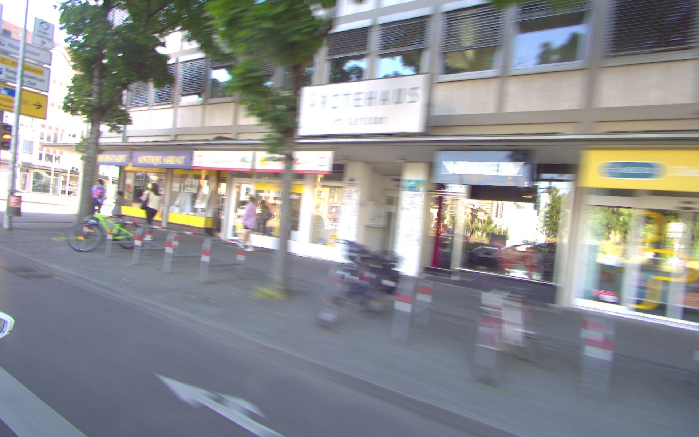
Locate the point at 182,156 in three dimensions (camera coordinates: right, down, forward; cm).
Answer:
(-558, -227, 1190)

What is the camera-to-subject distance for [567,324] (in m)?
6.25

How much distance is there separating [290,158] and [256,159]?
4523 millimetres

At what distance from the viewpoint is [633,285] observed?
7.41 m

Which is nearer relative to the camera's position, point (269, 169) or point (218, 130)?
point (269, 169)

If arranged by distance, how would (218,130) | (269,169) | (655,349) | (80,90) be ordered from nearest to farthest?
(655,349) < (269,169) < (80,90) < (218,130)

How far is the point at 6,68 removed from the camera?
463 inches

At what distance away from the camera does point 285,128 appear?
6.06m

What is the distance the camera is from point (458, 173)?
745 centimetres

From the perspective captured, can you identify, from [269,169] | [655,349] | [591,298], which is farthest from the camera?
[269,169]

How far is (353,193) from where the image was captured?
10439 millimetres

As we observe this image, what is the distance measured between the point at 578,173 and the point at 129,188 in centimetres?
1713

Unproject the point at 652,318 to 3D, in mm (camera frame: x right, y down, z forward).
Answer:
(5962, 1727, 7117)

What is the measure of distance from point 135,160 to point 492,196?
12.4 meters

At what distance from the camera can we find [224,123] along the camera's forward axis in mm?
13309

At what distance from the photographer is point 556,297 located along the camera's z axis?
7.89 meters

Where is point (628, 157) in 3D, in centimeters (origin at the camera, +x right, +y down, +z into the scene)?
(466, -115, 605)

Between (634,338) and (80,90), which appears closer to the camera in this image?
(634,338)

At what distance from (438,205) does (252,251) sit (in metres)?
5.70

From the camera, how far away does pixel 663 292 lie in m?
7.39

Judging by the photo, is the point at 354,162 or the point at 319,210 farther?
the point at 319,210

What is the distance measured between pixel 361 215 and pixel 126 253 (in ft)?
20.1

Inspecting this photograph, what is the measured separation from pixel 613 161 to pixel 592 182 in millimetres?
447
